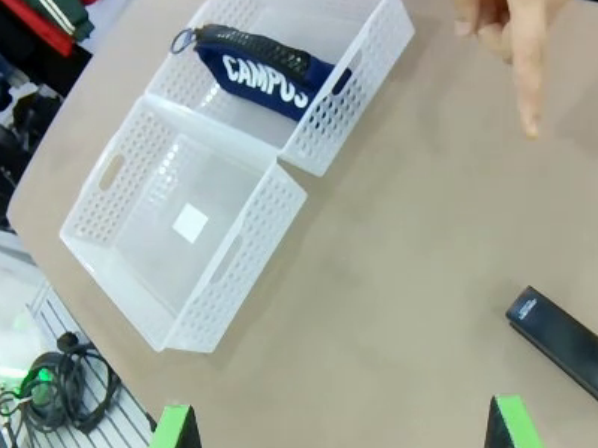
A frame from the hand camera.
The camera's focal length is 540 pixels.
Of the two, the spot at pixel (349, 108) and the spot at pixel (486, 347), which is closest to the camera? the spot at pixel (486, 347)
Estimate the distance between the camera and the spot at pixel (431, 306). Give it in mm. 431 mm
From the camera's point of view, is the spot at pixel (8, 312) more than 2500 mm away? Return a boolean. false
What depth does the camera see the spot at pixel (213, 178) at? Give it in mm. 643 mm
What's the distance to the spot at pixel (66, 185) from the camera position? Give it in mm. 867 mm
The spot at pixel (248, 103) from the spot at pixel (213, 178), distance? Give it in mm. 105 mm
Give me the depth of the spot at pixel (248, 103). Give it in mm. 663 mm
